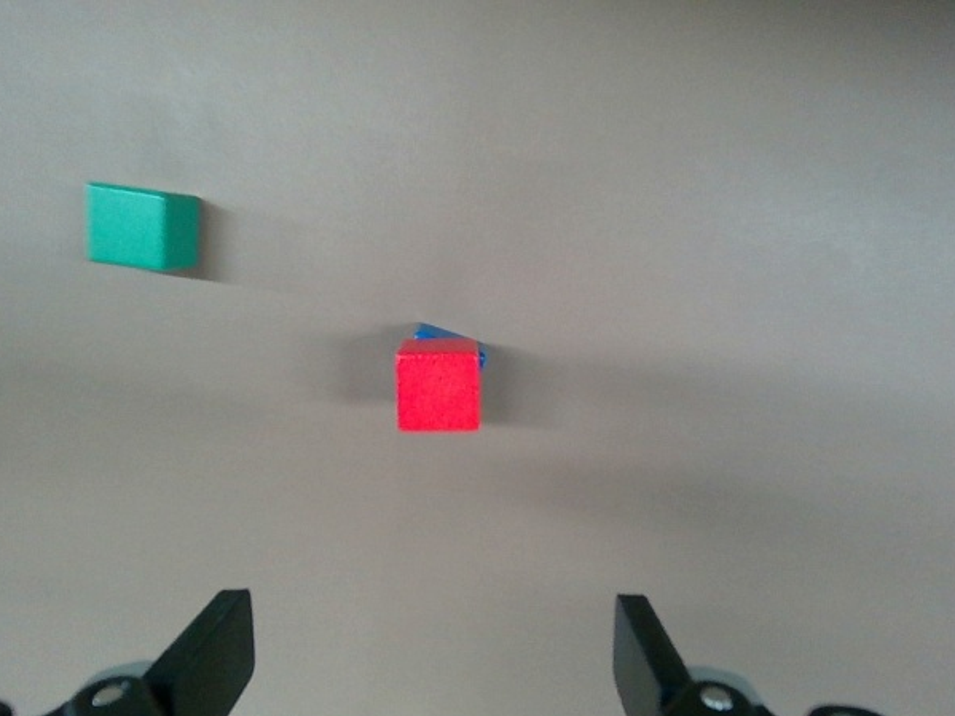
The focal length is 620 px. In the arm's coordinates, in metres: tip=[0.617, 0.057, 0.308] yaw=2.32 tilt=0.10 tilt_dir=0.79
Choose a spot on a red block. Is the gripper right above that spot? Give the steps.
Red block: at (436, 370)
Where the gripper would land: (457, 408)
Gap right in the image ≈ -0.012 m
Gap up in the image ≈ 0.024 m
Image right, in the arm's axes = (cos(yaw), sin(yaw)) = (cos(2.32), sin(2.32)) = (-0.681, 0.732)
Image up, in the arm's axes = (-sin(yaw), cos(yaw)) = (-0.732, -0.681)
Move = gap right × image right + gap up × image up = -0.012 × (-0.681, 0.732) + 0.024 × (-0.732, -0.681) = (-0.009, -0.025) m
New position = tip + move = (0.617, 0.057) + (-0.009, -0.025) = (0.608, 0.032) m
Distance to move = √((-0.009)² + (-0.025)²) = 0.027 m
Lined up (within 0.02 m)? 0.027 ≥ 0.02, so no
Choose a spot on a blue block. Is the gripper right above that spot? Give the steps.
Blue block: at (424, 330)
Where the gripper would land: (457, 408)
Gap right in the image ≈ -0.025 m
Gap up in the image ≈ 0.038 m
Image right, in the arm's axes = (cos(yaw), sin(yaw)) = (cos(2.32), sin(2.32)) = (-0.681, 0.732)
Image up, in the arm's axes = (-sin(yaw), cos(yaw)) = (-0.732, -0.681)
Move = gap right × image right + gap up × image up = -0.025 × (-0.681, 0.732) + 0.038 × (-0.732, -0.681) = (-0.011, -0.044) m
New position = tip + move = (0.617, 0.057) + (-0.011, -0.044) = (0.606, 0.013) m
Distance to move = √((-0.011)² + (-0.044)²) = 0.045 m
Lined up (within 0.02 m)? 0.045 ≥ 0.02, so no
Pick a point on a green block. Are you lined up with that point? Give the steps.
Green block: at (137, 227)
Where the gripper would land: (457, 408)
Gap right in the image ≈ -0.201 m
Gap up in the image ≈ 0.111 m
Image right, in the arm's axes = (cos(yaw), sin(yaw)) = (cos(2.32), sin(2.32)) = (-0.681, 0.732)
Image up, in the arm's axes = (-sin(yaw), cos(yaw)) = (-0.732, -0.681)
Move = gap right × image right + gap up × image up = -0.201 × (-0.681, 0.732) + 0.111 × (-0.732, -0.681) = (0.056, -0.223) m
New position = tip + move = (0.617, 0.057) + (0.056, -0.223) = (0.673, -0.166) m
Distance to move = √(0.056² + (-0.223)²) = 0.230 m
Lined up (within 0.02 m)? 0.230 ≥ 0.02, so no
